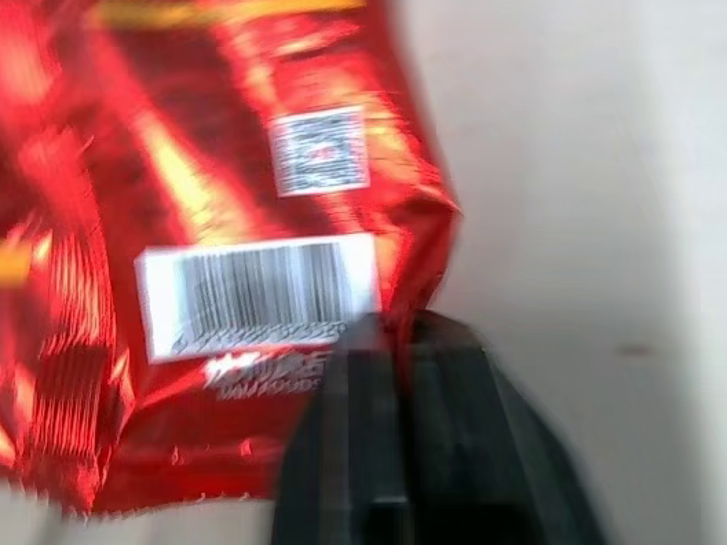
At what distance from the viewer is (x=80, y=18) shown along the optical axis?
11.2cm

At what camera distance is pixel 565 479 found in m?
0.06

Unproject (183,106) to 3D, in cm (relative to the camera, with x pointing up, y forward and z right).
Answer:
(3.3, 10.7, -3.6)

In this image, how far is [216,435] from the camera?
0.10m

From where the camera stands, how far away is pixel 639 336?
0.336ft

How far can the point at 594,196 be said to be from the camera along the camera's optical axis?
119 millimetres

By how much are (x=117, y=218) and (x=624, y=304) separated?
9.9cm

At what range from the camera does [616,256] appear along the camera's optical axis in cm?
11.1

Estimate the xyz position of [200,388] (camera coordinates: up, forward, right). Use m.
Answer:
(-0.021, 0.097, -0.030)

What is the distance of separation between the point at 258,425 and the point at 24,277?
5.4 centimetres

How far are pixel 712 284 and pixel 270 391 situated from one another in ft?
0.28

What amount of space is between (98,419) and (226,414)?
2.3cm

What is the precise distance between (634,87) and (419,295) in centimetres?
7.8

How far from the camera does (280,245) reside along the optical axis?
101 mm

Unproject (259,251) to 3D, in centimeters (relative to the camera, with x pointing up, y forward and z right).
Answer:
(0.4, 10.1, -2.0)

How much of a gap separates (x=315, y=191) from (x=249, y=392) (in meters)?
0.04

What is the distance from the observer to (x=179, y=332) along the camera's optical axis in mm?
98

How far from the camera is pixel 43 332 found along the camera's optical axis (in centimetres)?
9.8
